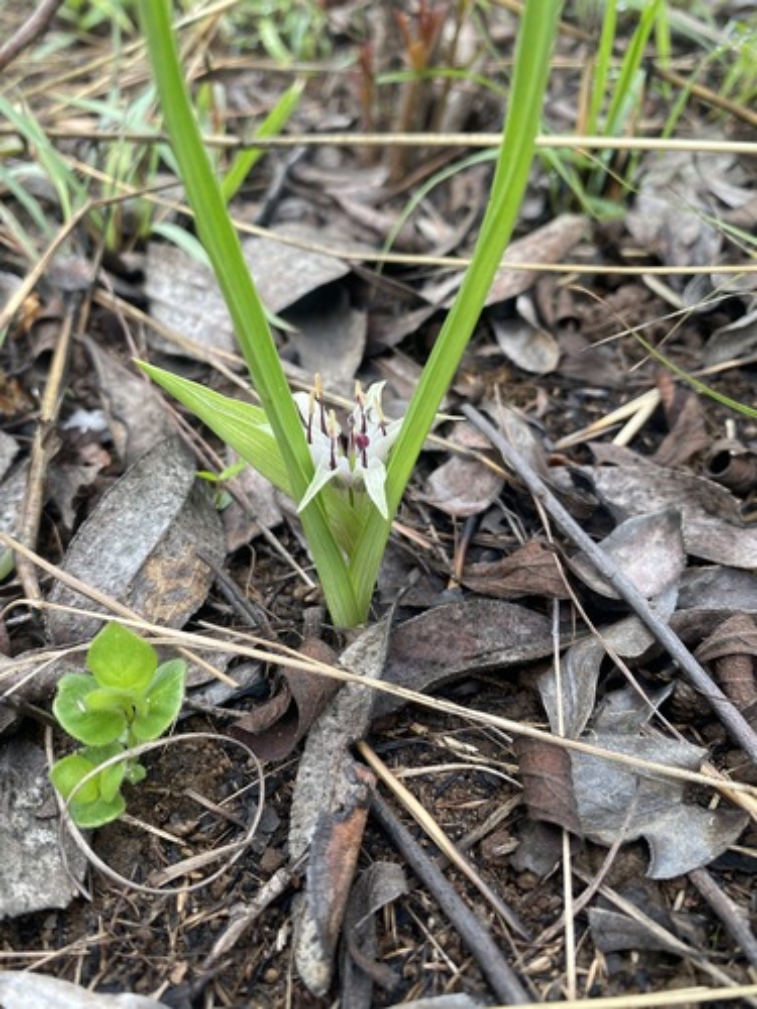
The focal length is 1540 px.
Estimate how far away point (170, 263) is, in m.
0.404
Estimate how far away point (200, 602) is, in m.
0.317
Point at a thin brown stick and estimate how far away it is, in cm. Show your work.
Position in the image: (43, 455)
Edges: (29, 598), (69, 301)
Span in pixels = √((69 − 29)² + (598 − 301)²) = 300 px
True span ≈ 6.6 cm
Distance = focal length × true span ÷ span in pixels = 1540 × 6.6 ÷ 300 = 33.9 cm
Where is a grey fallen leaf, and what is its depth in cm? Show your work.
Position in the image: (330, 800)
Edges: (309, 989), (366, 630)
Span in pixels = √((366 − 309)² + (989 − 630)²) = 363 px
True span ≈ 6.7 cm
Distance = focal length × true span ÷ span in pixels = 1540 × 6.7 ÷ 363 = 28.4 cm
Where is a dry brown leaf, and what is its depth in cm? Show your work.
Position in the image: (144, 545)
Edges: (67, 642), (194, 465)
Span in pixels = √((194 − 67)² + (642 − 465)²) = 218 px
True span ≈ 4.6 cm
Distance = focal length × true span ÷ span in pixels = 1540 × 4.6 ÷ 218 = 32.5 cm
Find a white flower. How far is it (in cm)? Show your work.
Position in the image: (348, 444)
Edges: (319, 376), (384, 517)
Span in pixels = √((384 − 319)² + (517 − 376)²) = 155 px
True span ≈ 2.9 cm
Distance = focal length × true span ÷ span in pixels = 1540 × 2.9 ÷ 155 = 28.8 cm
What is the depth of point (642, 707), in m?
0.295
